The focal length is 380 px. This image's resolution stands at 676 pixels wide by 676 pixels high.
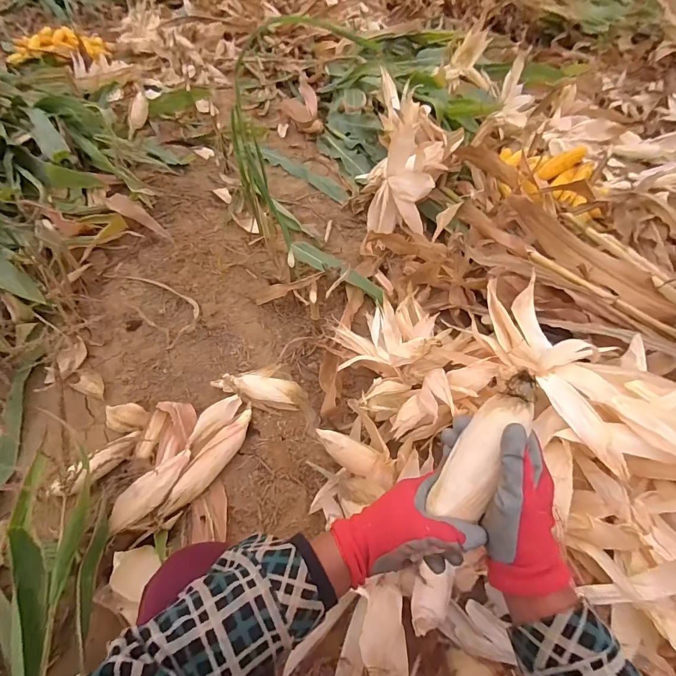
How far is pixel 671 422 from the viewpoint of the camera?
64.8cm

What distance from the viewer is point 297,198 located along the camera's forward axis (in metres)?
1.650

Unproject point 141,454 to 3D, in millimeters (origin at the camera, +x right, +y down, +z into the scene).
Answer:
(-428, 253, 831)

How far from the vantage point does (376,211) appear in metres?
1.463

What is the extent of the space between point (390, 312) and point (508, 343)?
1.063ft

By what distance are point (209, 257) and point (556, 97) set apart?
2019mm

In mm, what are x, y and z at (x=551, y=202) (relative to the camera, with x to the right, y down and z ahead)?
(732, -463, 1308)

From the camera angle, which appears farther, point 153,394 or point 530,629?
point 153,394

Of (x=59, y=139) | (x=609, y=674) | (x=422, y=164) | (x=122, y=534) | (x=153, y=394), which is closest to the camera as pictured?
(x=609, y=674)

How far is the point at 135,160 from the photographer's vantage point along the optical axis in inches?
63.96

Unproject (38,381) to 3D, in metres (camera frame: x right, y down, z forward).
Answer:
(-0.821, 0.118, 1.045)

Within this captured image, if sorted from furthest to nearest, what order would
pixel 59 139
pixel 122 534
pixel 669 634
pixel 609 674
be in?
pixel 59 139 → pixel 122 534 → pixel 669 634 → pixel 609 674

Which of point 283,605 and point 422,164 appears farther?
point 422,164

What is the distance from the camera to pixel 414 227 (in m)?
1.351

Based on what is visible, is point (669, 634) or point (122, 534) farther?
point (122, 534)

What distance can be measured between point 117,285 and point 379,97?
57.54 inches

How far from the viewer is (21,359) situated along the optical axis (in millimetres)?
1039

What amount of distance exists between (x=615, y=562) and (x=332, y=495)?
0.496 metres

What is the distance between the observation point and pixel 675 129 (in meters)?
2.017

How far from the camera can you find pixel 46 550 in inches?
25.99

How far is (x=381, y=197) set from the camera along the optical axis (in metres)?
1.443

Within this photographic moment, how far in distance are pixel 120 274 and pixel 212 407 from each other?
2.494 ft

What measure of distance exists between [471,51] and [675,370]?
6.774ft
